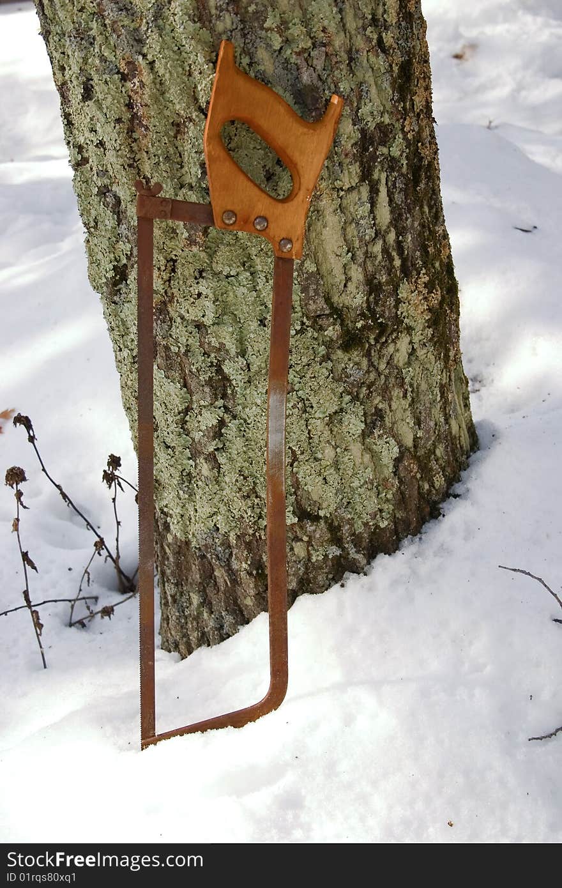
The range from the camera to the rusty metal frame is 110.6 cm.
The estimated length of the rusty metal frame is 49.5 cm.
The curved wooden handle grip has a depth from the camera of 100.2 cm.
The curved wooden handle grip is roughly 11.2 cm across.
